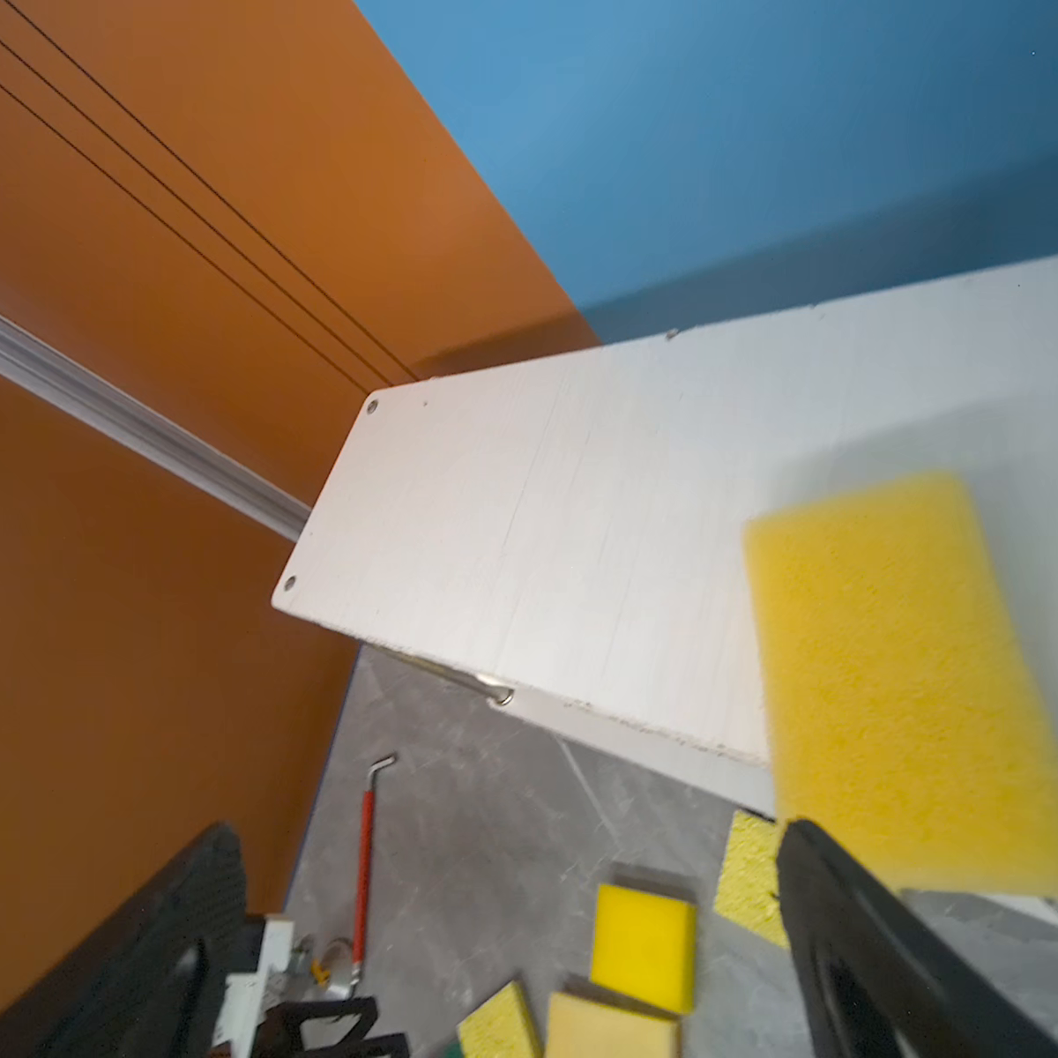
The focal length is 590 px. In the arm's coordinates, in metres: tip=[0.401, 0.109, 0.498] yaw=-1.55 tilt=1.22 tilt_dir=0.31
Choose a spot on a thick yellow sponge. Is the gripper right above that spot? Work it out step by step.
Thick yellow sponge: at (912, 743)
Going straight down, the gripper lands at: (789, 931)
Error right in the picture: about 0.052 m
Error up in the picture: about 0.037 m
Picture right, in the arm's axes = (cos(yaw), sin(yaw)) = (cos(-1.55), sin(-1.55)) = (0.021, -1.000)
Picture up, in the arm's axes = (-sin(yaw), cos(yaw)) = (1.000, 0.021)
Move = error right * picture right + error up * picture up = 0.052 * (0.021, -1.000) + 0.037 * (1.000, 0.021) = (0.038, -0.051) m
New position = tip + move = (0.401, 0.109) + (0.038, -0.051) = (0.439, 0.058) m
Distance to move = sqrt(0.038^2 + (-0.051)^2) = 0.064 m
Lined up (within 0.02 m)? 0.064 >= 0.02, so no
